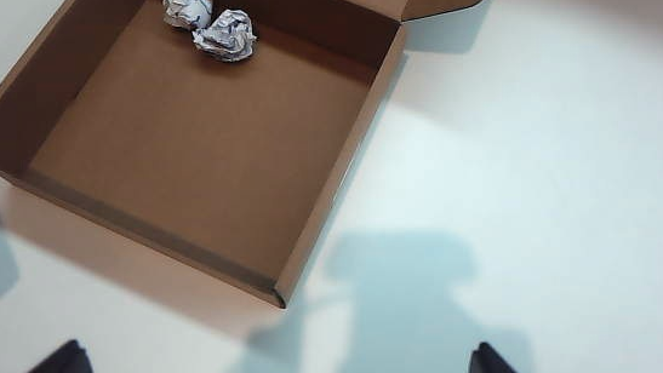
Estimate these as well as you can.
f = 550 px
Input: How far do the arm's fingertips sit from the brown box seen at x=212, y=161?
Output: approximately 29 centimeters
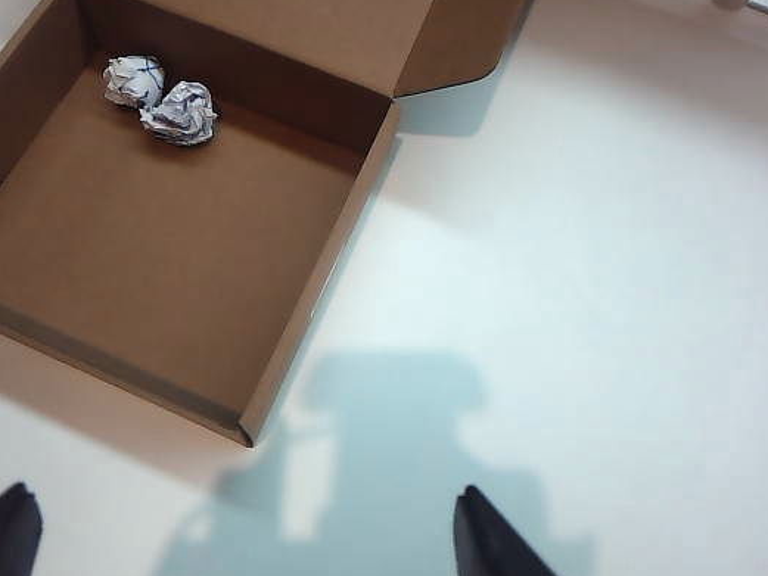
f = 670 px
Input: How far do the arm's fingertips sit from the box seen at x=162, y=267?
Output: approximately 29 centimeters
